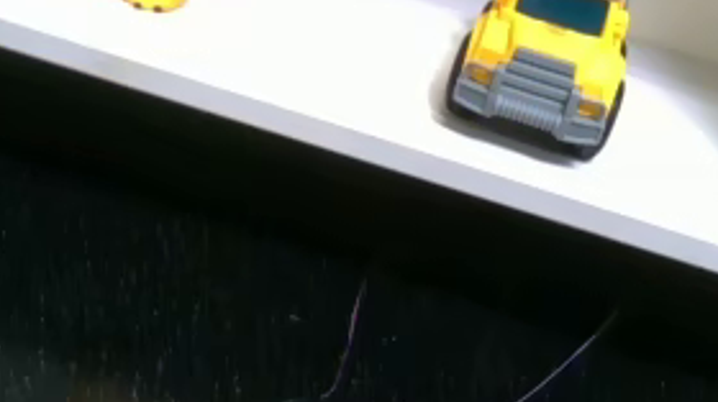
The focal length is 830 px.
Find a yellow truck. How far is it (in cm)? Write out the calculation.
Pixel: (547, 37)
Edge pixels: (487, 2), (626, 56)
Size in pixels = sqrt((626 - 487)**2 + (56 - 2)**2) = 149 px
Physical size ~ 5.4 cm
Depth = focal length * physical size / size in pixels = 830 * 5.4 / 149 = 30.1 cm
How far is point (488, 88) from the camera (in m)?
0.30
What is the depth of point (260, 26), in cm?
35.1
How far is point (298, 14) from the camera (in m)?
0.37
